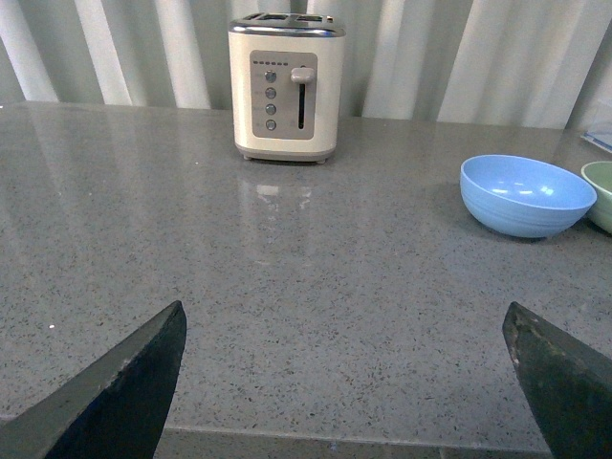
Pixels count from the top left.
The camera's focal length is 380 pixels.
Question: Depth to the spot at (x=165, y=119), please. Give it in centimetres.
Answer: about 73.9 centimetres

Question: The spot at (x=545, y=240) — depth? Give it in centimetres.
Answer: about 40.9 centimetres

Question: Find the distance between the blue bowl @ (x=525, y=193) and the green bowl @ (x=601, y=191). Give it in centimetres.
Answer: about 7.4 centimetres

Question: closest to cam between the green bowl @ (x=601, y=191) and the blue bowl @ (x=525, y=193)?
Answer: the green bowl

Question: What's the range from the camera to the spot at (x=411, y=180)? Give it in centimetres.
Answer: about 52.9 centimetres

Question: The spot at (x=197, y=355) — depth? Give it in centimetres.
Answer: about 26.6 centimetres

